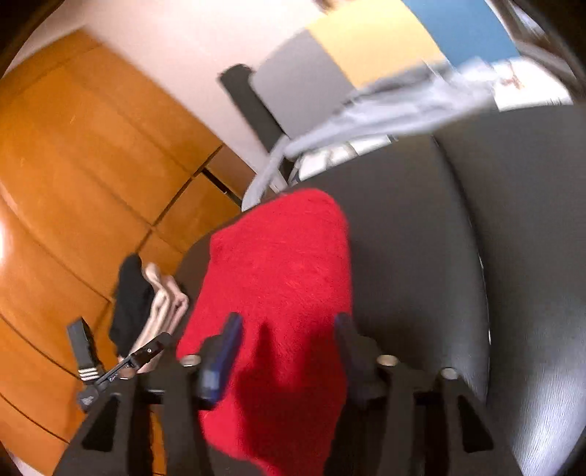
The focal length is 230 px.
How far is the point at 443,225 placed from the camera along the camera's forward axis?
183 millimetres

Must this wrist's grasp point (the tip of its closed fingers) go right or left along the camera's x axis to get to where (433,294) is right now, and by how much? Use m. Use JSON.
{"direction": "right", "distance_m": 0.118}

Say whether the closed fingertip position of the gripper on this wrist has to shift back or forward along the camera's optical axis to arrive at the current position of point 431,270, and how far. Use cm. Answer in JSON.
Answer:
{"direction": "forward", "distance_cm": 4.0}

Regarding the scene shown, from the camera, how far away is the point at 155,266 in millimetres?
557

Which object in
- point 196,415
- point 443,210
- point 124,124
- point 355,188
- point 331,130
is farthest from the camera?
point 124,124

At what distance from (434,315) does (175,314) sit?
1.608 feet

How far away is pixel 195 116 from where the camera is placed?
113.5 cm

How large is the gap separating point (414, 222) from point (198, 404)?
0.782 feet

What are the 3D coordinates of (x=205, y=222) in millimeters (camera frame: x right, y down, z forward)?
(-433, -157, 1103)

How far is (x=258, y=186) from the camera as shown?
2.329 ft

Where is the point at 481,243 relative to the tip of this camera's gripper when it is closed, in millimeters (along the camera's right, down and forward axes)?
(167, -45, 14)

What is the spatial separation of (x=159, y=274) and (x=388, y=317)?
0.57m

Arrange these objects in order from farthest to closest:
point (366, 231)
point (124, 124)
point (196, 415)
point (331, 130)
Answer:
point (124, 124) → point (331, 130) → point (366, 231) → point (196, 415)

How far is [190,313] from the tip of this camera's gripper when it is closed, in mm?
405

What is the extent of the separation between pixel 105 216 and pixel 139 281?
574 millimetres

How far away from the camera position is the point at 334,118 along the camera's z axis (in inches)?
25.88

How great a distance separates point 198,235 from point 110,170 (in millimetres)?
573

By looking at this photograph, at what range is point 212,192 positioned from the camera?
1168 millimetres

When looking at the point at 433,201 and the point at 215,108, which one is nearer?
the point at 433,201

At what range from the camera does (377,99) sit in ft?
1.76

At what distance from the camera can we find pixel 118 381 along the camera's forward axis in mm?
54

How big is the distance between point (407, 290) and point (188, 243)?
1.03 m

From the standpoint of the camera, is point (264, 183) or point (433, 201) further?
point (264, 183)

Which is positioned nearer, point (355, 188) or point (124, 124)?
point (355, 188)

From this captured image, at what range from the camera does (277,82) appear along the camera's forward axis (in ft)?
2.42

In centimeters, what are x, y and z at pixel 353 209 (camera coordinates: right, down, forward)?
(8.7, -5.9, 29.3)

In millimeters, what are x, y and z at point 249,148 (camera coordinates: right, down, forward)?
(-253, -666, 1311)
